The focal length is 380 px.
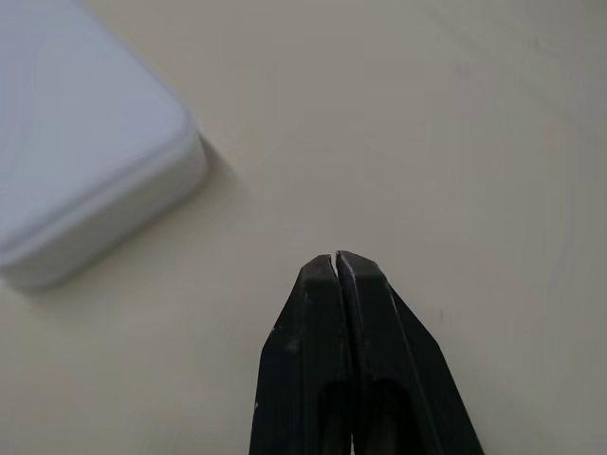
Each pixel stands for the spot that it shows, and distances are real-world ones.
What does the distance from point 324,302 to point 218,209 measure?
0.272 ft

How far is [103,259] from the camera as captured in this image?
12.8 cm

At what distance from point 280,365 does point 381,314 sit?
20 millimetres

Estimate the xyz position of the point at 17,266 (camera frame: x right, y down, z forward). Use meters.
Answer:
(-0.094, 0.013, 0.122)

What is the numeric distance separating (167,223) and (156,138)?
31 mm

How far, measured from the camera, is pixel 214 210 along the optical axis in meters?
0.141

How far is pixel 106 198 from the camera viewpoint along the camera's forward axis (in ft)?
0.429

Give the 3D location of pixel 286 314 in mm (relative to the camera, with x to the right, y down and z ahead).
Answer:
(-2, 16, 69)

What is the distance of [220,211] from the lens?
0.141 meters

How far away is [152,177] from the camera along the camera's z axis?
13.6 cm

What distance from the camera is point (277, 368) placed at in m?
0.060

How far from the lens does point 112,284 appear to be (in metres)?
0.126

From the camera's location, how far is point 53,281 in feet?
0.430

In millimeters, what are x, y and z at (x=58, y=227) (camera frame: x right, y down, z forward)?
(-83, 0, 126)

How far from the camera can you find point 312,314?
0.067 m

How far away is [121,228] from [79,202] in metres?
0.018
